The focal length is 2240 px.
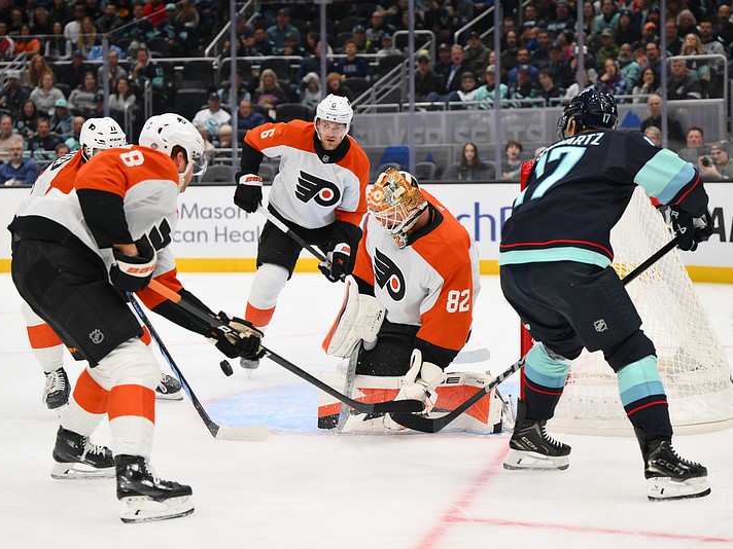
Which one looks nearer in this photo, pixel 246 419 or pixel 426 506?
pixel 426 506

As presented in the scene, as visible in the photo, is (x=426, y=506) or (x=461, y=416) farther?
(x=461, y=416)

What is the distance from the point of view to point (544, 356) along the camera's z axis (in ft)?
19.3

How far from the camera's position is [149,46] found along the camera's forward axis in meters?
20.7

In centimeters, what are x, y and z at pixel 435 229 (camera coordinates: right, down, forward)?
(21, -14, 685)

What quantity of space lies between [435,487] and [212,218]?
11.2 m

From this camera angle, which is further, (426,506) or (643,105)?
(643,105)

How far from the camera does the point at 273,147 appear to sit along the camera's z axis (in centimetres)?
940

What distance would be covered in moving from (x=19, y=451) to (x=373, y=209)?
126 cm

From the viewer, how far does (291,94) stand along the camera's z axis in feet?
60.4

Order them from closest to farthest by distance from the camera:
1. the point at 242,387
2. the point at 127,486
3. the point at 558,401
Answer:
1. the point at 127,486
2. the point at 558,401
3. the point at 242,387

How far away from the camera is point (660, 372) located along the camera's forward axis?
7.13 m

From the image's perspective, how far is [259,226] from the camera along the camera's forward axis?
16.6 m

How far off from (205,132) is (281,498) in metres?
12.5

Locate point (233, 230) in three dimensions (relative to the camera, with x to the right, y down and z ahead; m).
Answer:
(-1.00, -0.33, 16.76)

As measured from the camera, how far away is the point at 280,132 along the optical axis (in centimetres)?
937

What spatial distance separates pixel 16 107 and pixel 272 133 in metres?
9.25

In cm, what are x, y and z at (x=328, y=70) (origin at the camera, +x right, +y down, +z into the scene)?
(-30, -164, 1800)

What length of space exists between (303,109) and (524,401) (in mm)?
12107

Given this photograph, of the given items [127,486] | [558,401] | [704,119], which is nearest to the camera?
[127,486]

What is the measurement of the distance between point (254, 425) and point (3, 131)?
11157 mm

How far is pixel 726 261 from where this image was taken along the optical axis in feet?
48.4

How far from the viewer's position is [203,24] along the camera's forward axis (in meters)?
20.9
